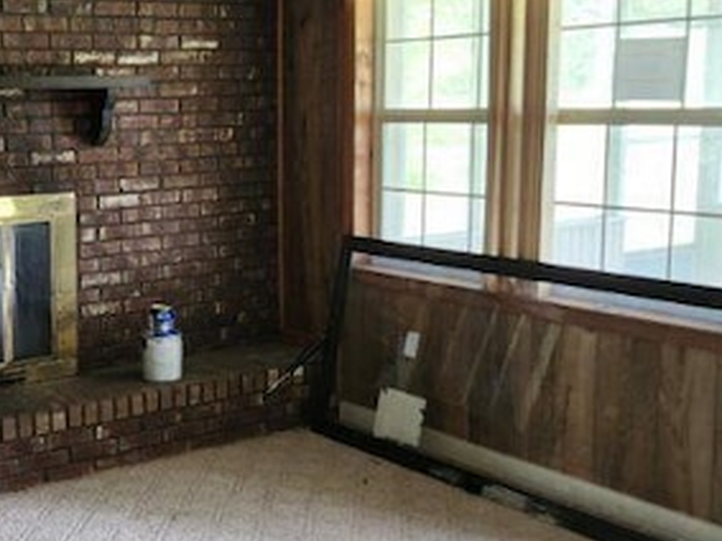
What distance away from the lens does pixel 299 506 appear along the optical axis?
3948 millimetres

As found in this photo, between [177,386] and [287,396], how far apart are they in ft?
1.82

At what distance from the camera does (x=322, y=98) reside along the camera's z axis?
4.87 metres

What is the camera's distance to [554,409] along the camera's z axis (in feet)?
13.5

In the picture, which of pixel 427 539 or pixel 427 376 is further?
pixel 427 376

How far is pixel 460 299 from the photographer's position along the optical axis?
4.36 m

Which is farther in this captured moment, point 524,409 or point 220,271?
point 220,271

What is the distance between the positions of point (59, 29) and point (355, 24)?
3.97 ft

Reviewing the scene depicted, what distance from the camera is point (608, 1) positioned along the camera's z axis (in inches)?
153

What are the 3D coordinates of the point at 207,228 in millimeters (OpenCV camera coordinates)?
(-676, -186, 4895)

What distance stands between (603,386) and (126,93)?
2.19 metres

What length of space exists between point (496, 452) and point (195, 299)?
147 cm

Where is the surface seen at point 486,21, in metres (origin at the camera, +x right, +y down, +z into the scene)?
(0.45, -0.92, 4.25)

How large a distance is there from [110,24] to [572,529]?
8.54ft

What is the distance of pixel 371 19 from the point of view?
15.4 ft

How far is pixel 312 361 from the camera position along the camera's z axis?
189 inches

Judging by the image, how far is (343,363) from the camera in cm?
484

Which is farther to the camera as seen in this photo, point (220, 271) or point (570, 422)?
point (220, 271)

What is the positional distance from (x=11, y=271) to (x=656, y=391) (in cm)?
239

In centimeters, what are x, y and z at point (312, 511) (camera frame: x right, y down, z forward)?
(-17, 84, 391)

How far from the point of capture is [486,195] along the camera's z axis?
430 cm
